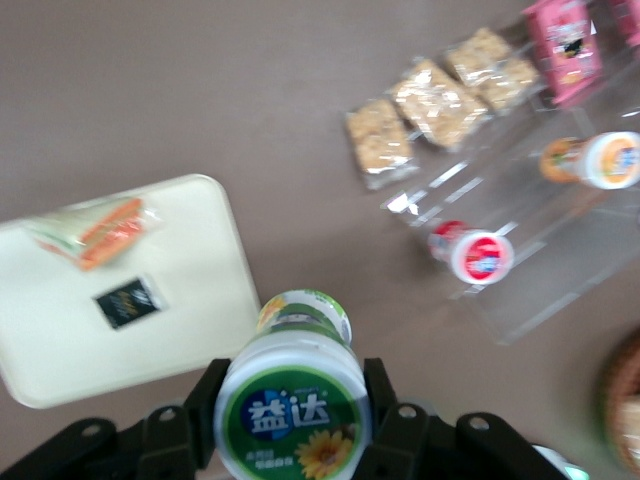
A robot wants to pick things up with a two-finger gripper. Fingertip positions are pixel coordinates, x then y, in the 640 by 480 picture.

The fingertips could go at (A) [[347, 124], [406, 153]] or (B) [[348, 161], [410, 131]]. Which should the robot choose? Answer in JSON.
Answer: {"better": "B", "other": "finger_hits_object"}

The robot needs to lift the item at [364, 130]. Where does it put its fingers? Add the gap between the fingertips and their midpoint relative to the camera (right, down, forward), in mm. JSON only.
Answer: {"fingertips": [[347, 151], [408, 130]], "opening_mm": 84, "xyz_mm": [69, -128, 495]}

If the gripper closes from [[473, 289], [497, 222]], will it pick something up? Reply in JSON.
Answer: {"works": true}

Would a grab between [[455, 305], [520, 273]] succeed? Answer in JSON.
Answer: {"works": false, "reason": "misses"}

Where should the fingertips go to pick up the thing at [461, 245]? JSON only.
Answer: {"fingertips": [[449, 282], [486, 219]]}

